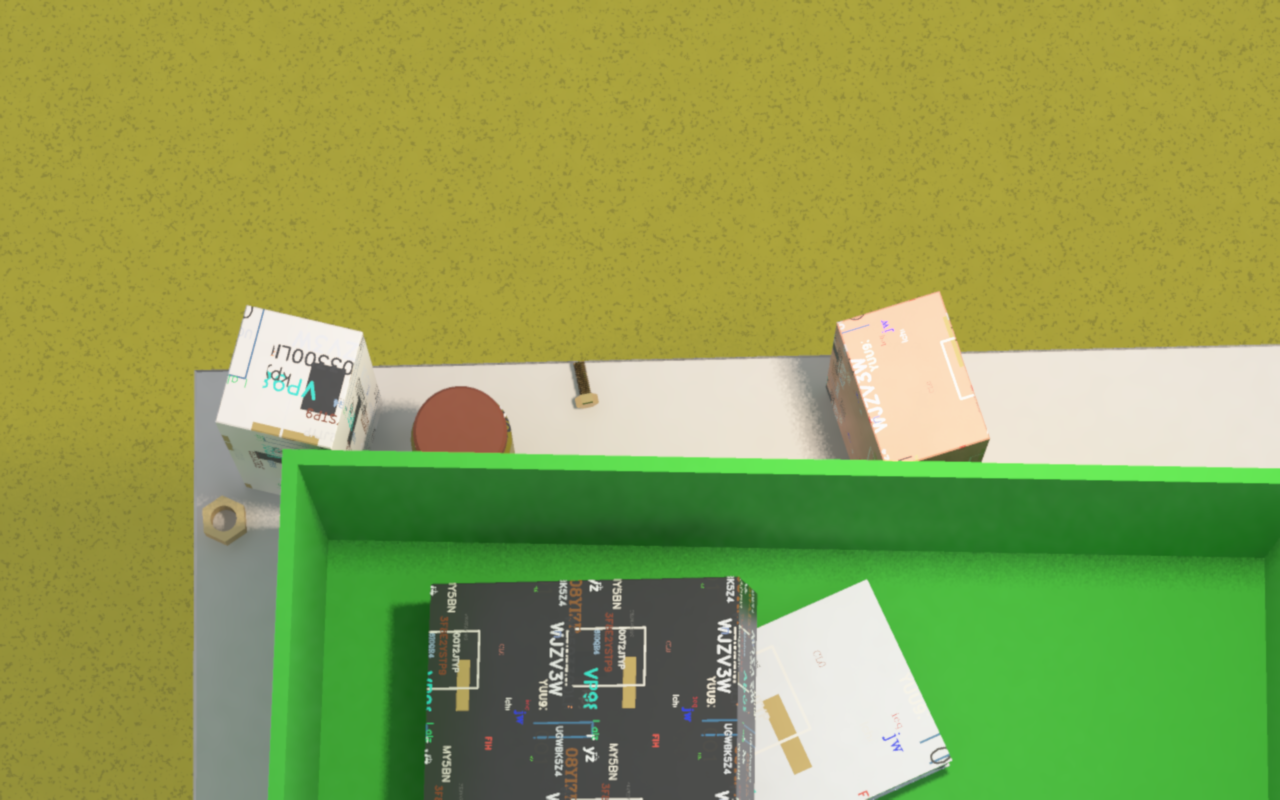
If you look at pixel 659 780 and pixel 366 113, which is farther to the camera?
pixel 366 113

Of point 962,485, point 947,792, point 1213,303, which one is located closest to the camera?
point 962,485

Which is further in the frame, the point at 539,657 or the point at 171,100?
the point at 171,100

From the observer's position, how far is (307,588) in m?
2.346

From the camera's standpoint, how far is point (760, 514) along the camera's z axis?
237.8 centimetres

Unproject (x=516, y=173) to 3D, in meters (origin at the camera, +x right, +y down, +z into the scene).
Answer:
(-0.109, -0.201, 3.527)

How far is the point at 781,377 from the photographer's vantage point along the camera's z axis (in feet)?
8.223

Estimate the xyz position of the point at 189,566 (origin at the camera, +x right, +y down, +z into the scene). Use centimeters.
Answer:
(-39.0, 14.4, 344.7)

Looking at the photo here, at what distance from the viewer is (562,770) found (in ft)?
7.790

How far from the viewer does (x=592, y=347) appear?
3.490m

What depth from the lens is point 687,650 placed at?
7.788ft

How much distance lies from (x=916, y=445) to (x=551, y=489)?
0.215 metres

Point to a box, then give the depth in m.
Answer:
(295, 394), 2.318 m

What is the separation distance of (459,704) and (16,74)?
1.323m

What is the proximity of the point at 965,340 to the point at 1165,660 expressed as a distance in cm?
105.2

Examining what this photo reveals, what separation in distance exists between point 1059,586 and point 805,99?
1.142m

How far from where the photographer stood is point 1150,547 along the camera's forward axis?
2451mm

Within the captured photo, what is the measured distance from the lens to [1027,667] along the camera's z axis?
246.0cm
